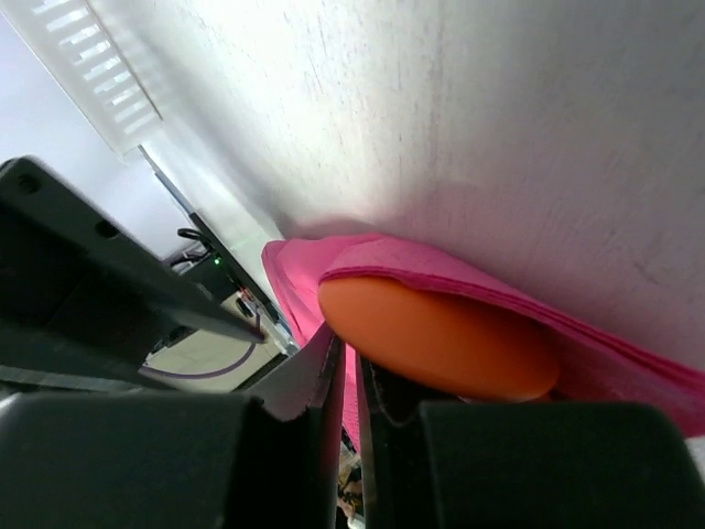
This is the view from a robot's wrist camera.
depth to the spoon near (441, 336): 82 mm
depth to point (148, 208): 809 mm
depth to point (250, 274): 461 mm
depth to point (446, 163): 77 mm
